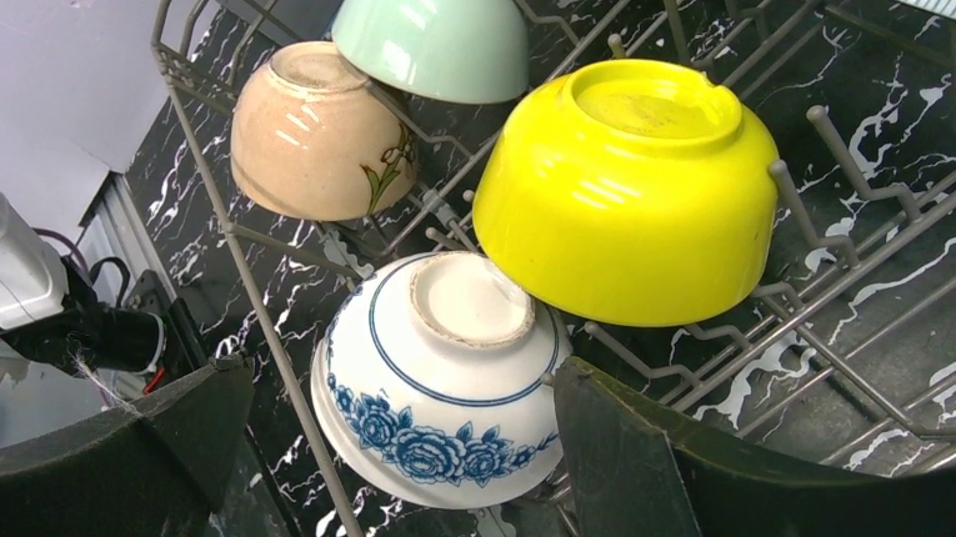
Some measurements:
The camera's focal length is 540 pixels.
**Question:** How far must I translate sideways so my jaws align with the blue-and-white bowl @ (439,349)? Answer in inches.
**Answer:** 0.5 right

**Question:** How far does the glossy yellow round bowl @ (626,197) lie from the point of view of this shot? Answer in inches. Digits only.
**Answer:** 6.5

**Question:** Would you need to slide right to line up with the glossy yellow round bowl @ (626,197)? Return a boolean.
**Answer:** true

